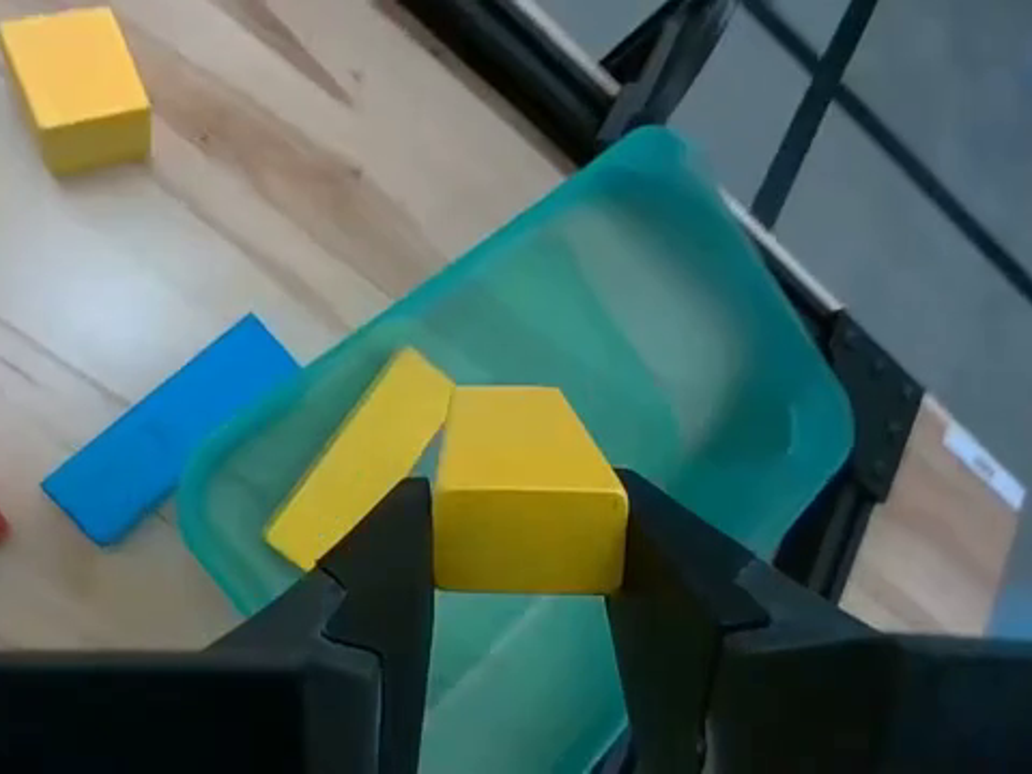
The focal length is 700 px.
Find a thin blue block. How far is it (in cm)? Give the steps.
Position in the image: (112, 482)
Edges: (74, 517), (271, 338)
Size in pixels = √((271 − 74)² + (517 − 338)²) = 266 px
Real size ≈ 7.4 cm
Distance from the camera = focal length × real size / size in pixels = 700 × 7.4 / 266 = 19.5 cm
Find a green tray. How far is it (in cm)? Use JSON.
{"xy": [615, 302], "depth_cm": 28.3}
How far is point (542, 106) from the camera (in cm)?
27.4
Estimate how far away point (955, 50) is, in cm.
182.3
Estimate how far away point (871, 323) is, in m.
1.563
